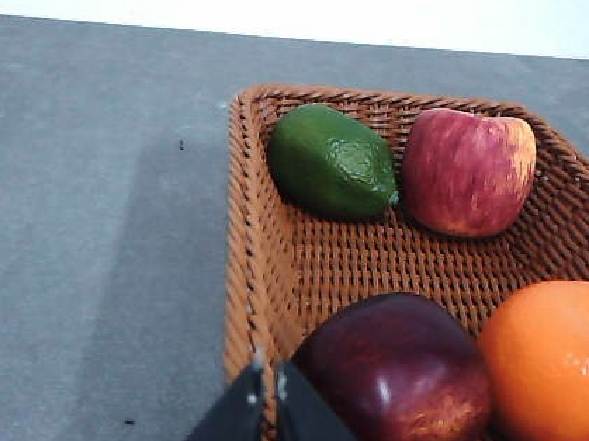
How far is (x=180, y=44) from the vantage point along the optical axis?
0.662m

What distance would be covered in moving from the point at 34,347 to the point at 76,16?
0.498 m

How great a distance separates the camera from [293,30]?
0.709m

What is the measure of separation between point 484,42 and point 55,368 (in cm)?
62.1

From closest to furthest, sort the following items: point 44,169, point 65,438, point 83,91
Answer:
1. point 65,438
2. point 44,169
3. point 83,91

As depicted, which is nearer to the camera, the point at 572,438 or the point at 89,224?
the point at 572,438

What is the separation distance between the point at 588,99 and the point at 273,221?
0.462 m

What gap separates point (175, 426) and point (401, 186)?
0.621 feet

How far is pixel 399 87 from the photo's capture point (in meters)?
0.619

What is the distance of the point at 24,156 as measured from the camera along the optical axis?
42.4 cm

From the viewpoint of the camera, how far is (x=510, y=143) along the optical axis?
13.31 inches

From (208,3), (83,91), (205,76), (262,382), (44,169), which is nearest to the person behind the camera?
(262,382)

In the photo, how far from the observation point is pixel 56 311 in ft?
0.995

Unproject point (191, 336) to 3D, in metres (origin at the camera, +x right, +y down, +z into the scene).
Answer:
(-0.048, 0.055, 0.299)

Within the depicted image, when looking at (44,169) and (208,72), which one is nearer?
(44,169)

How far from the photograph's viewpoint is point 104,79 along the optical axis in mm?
557

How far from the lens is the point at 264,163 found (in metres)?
0.361

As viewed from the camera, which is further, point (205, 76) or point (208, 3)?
point (208, 3)

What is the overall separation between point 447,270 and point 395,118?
0.376ft

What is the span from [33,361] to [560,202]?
28.0cm

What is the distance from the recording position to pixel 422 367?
0.202 m

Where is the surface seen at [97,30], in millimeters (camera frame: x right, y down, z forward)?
(-207, -200, 670)

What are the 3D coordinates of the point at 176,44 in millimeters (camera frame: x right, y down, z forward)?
(-122, -182, 660)
